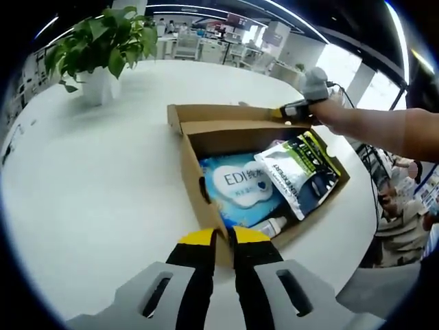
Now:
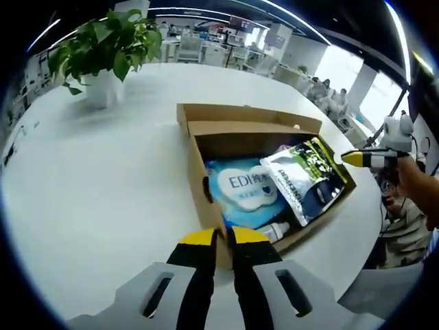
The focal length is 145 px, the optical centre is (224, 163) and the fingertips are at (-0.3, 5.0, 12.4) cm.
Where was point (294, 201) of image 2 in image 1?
[290, 196]
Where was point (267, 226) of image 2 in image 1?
[265, 222]
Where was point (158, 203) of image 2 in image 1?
[154, 202]
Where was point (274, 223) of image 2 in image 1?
[271, 218]
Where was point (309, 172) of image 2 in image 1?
[303, 166]
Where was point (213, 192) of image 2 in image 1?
[210, 191]
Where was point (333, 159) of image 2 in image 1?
[326, 152]
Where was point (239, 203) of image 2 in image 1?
[235, 201]
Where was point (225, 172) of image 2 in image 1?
[220, 170]
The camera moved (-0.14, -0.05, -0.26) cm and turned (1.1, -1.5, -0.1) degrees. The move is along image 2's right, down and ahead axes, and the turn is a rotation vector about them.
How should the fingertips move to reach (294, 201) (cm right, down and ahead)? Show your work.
Same point in image 1: (290, 196)
Lens distortion: too large to triangulate
Estimated depth ~ 17.9 cm
Right of the camera ~ 9.6 cm
Down from the camera ~ 5.2 cm
From the fingertips = (right, down, depth) - fingertips = (9.6, 5.2, 17.9) - (-0.3, 5.0, 12.4) = (9.9, 0.2, 5.5) cm
Is that point where the fingertips would close? no
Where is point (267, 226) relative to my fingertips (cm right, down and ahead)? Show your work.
Same point in image 1: (265, 222)
Lens distortion: small
Corrected for the turn = (265, 222) rotated by (-1.1, 1.5, 0.1) degrees = (269, 226)
Parallax in x = 269 - 267 = 2 px, too small to triangulate
Estimated depth ~ 18.1 cm
Right of the camera ~ 6.0 cm
Down from the camera ~ 8.7 cm
From the fingertips = (right, down, depth) - fingertips = (6.0, 8.7, 18.1) - (-0.3, 5.0, 12.4) = (6.3, 3.7, 5.7) cm
Is that point where the fingertips would close? no
